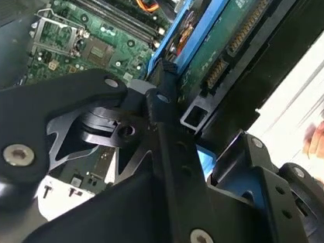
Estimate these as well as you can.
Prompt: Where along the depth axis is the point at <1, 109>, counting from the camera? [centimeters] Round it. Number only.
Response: 8

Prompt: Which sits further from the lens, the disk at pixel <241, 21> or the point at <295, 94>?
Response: point at <295, 94>

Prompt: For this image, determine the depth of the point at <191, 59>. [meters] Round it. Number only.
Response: 0.15

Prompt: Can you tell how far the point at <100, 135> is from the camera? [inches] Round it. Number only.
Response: 4

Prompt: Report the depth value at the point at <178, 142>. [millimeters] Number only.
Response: 91

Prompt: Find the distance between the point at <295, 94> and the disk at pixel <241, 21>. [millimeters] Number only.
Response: 427

